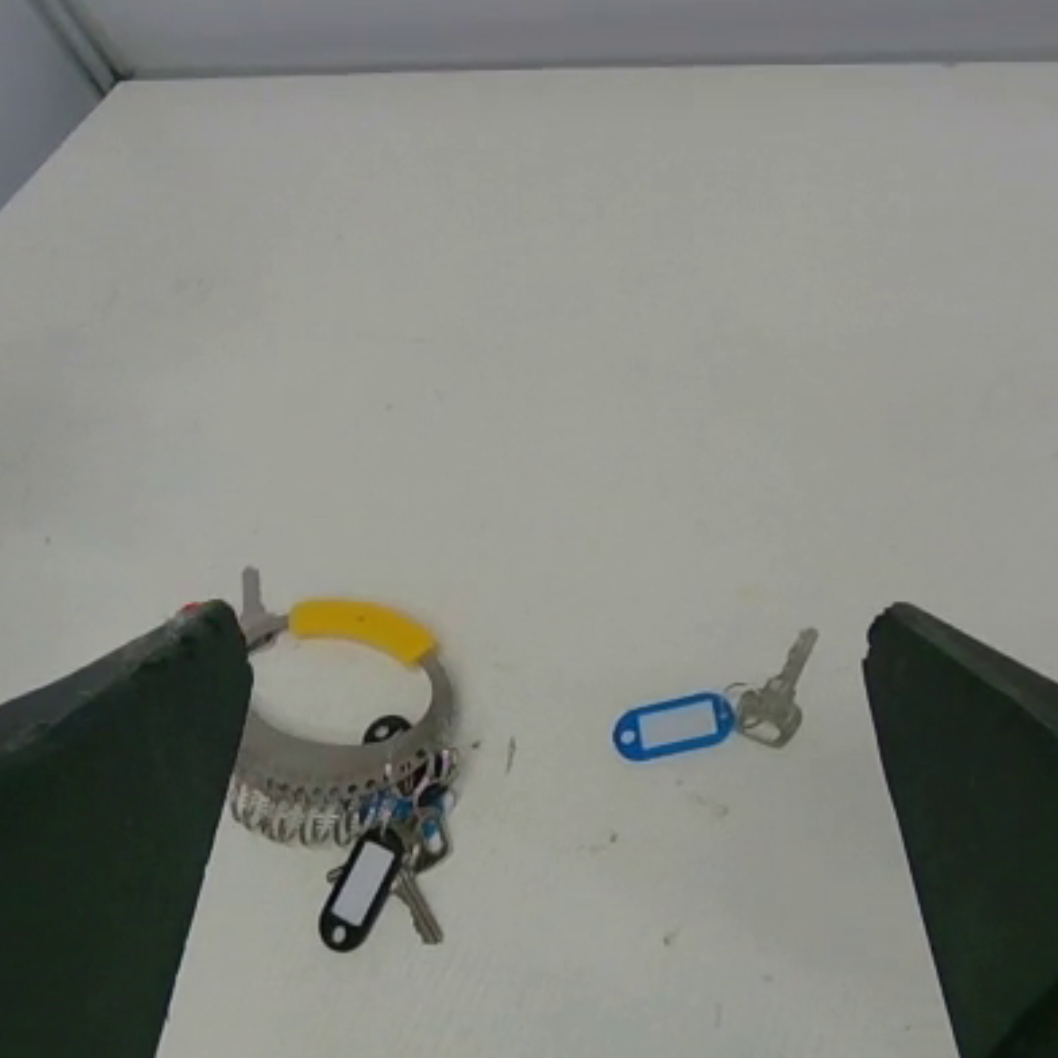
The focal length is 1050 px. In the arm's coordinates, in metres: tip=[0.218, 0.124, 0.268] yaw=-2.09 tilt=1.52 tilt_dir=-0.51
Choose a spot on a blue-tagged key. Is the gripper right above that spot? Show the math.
Blue-tagged key: at (700, 721)
Going straight down, the gripper lands at: (775, 997)
Offset right in the image: about -0.017 m
Offset up in the image: about 0.101 m
Image right, in the arm's axes = (cos(yaw), sin(yaw)) = (cos(-2.09), sin(-2.09)) = (-0.496, -0.868)
Image up, in the arm's axes = (-sin(yaw), cos(yaw)) = (0.868, -0.496)
Move = offset right * image right + offset up * image up = -0.017 * (-0.496, -0.868) + 0.101 * (0.868, -0.496) = (0.096, -0.035) m
New position = tip + move = (0.218, 0.124) + (0.096, -0.035) = (0.314, 0.089) m
Distance to move = sqrt(0.096^2 + (-0.035)^2) = 0.102 m
Lined up (within 0.02 m)? 0.102 >= 0.02, so no
